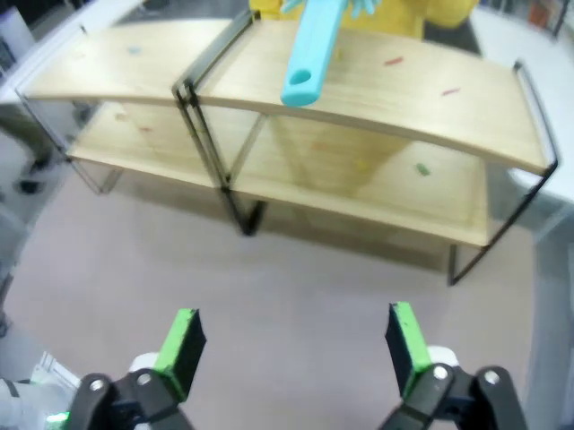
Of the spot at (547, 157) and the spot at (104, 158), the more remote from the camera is the spot at (104, 158).
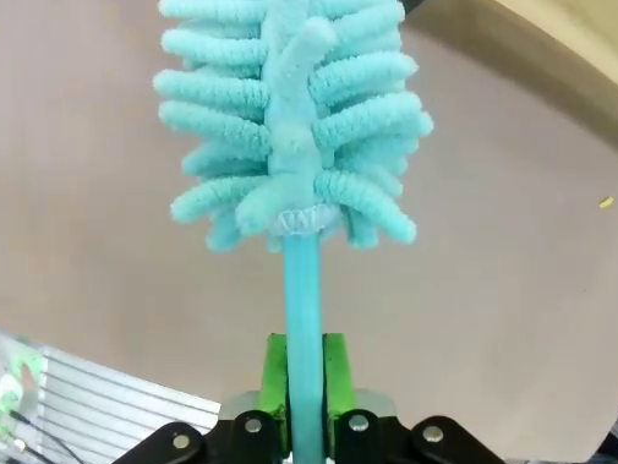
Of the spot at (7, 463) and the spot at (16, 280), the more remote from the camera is the spot at (7, 463).
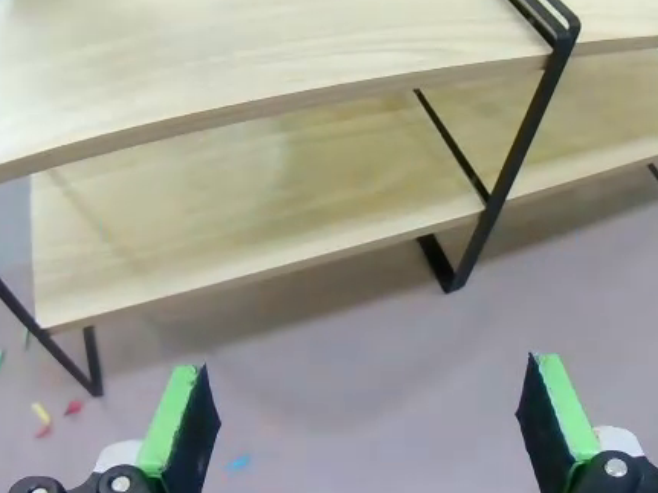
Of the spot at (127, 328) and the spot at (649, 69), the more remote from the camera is the spot at (649, 69).
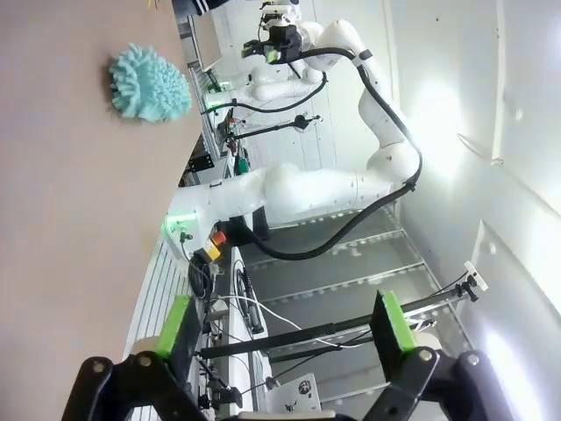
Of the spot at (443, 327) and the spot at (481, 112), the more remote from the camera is the spot at (443, 327).
